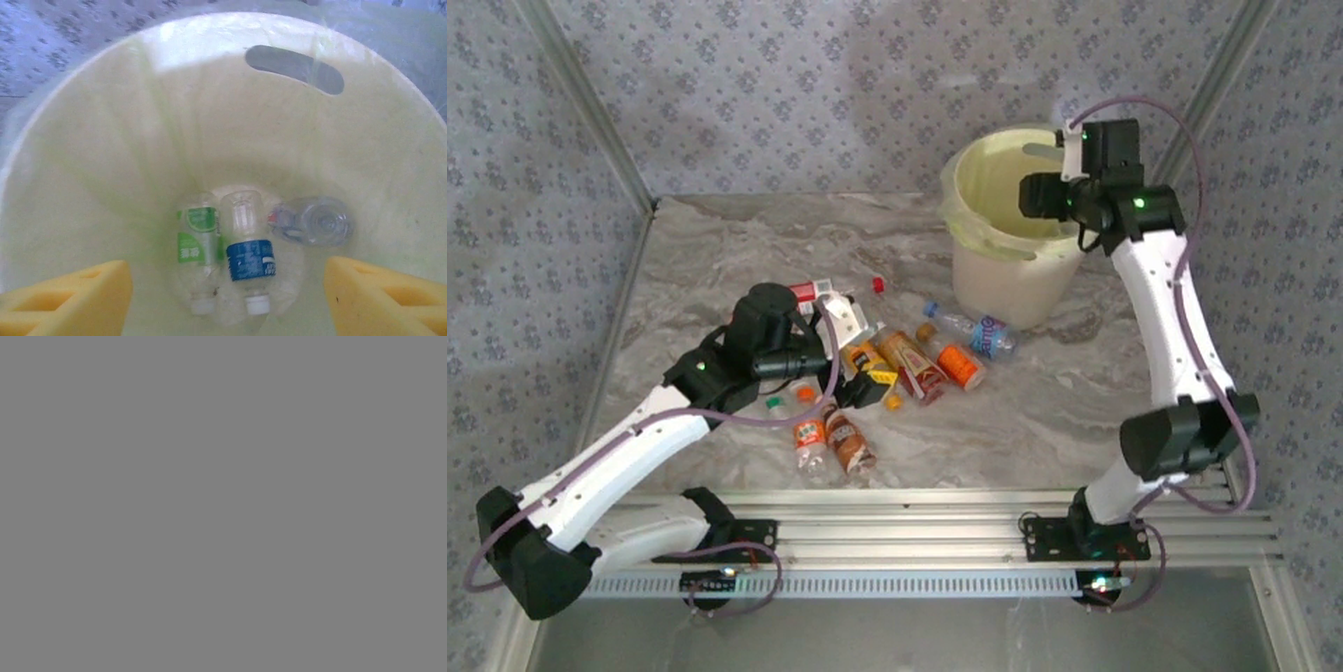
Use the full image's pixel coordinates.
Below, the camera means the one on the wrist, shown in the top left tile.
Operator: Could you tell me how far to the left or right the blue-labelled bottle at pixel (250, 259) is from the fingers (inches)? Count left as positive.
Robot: -1.4
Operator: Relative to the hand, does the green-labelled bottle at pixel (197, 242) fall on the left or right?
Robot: left
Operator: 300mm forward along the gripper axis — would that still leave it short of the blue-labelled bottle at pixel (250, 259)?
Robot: No
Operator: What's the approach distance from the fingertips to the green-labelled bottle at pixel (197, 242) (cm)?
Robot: 22.7
